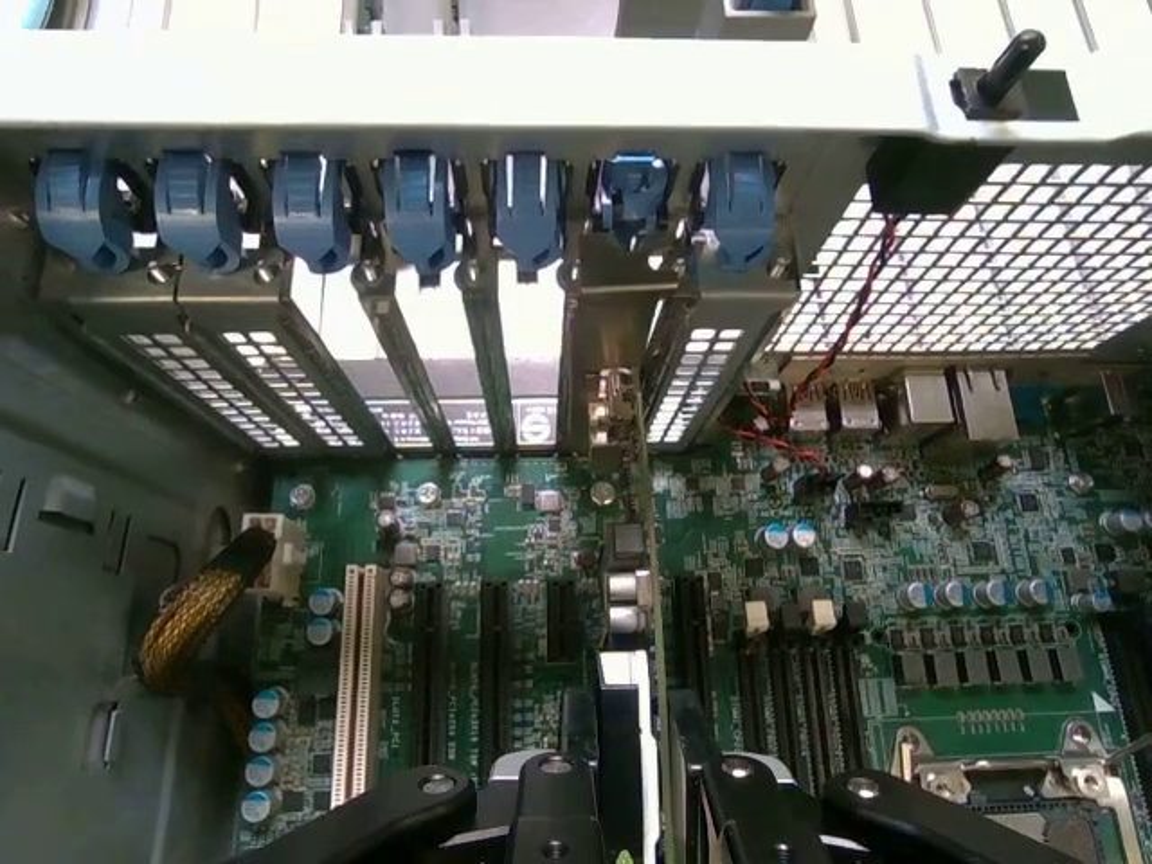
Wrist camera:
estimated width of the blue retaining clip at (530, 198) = 0.012 m
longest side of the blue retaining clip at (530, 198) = 0.024 m
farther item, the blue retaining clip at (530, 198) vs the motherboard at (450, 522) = The motherboard
